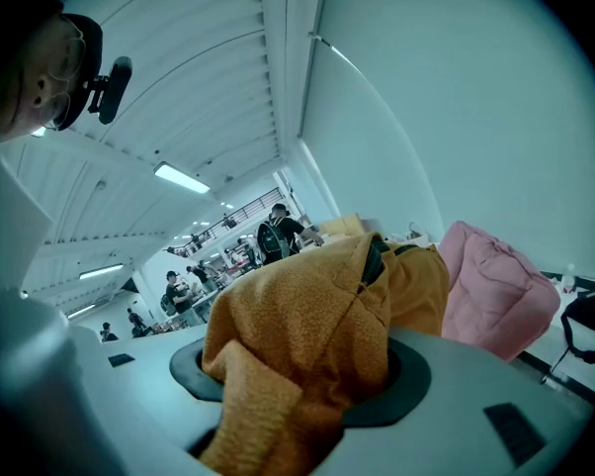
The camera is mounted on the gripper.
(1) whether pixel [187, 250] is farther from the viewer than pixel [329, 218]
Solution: Yes.
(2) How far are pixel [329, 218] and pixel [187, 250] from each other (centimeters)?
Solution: 482
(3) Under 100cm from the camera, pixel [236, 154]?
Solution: No.
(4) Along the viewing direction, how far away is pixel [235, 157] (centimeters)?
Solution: 255
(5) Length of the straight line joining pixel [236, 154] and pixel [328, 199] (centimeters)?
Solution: 186
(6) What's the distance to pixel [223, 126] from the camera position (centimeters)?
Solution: 169
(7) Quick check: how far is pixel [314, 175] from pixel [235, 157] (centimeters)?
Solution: 152
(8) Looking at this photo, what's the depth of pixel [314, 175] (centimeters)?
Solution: 245
